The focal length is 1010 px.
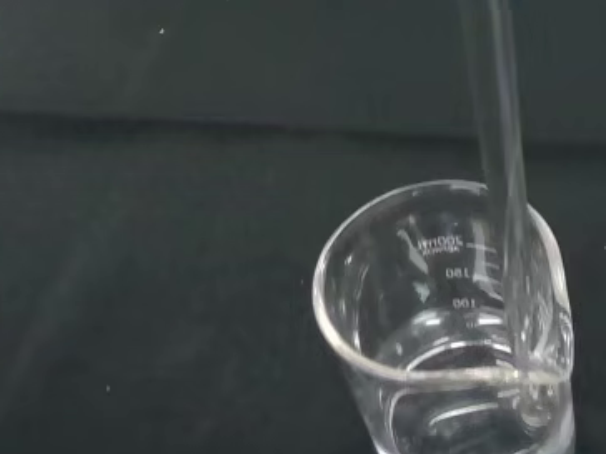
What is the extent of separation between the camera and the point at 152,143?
48.0 cm

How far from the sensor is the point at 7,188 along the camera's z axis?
484 millimetres

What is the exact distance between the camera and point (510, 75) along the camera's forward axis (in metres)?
0.450

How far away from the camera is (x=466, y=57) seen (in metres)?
0.467

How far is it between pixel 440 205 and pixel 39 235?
0.227 m

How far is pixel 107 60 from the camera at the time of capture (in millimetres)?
529

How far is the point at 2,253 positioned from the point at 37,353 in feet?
0.205

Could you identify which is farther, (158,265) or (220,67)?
(220,67)

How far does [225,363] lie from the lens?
39.2 cm

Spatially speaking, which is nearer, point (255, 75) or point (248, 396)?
point (248, 396)

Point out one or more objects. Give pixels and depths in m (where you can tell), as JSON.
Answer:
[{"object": "black cloth", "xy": [9, 298], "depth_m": 0.439}, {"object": "clear glass beaker", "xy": [448, 365]}, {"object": "glass rod", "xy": [501, 130]}]

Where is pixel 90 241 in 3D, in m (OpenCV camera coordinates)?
(-0.094, 0.007, 0.449)

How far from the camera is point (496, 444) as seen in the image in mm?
298

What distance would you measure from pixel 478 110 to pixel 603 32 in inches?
2.95

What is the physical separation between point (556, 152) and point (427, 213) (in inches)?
5.49

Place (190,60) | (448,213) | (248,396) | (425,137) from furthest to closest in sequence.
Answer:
(190,60), (425,137), (248,396), (448,213)

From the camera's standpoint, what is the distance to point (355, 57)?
48.5 cm

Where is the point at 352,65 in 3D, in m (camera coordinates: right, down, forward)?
(0.023, -0.077, 0.482)
